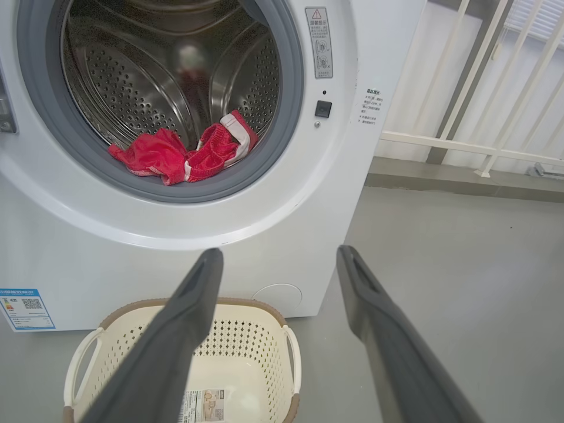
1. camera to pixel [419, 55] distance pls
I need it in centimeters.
134.1 cm
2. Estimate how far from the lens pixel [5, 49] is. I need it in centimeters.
31.8 cm
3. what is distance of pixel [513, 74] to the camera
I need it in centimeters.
145.8 cm
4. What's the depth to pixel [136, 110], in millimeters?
719 mm
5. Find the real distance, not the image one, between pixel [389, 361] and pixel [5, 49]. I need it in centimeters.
47.4 cm
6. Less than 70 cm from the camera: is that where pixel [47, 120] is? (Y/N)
Y
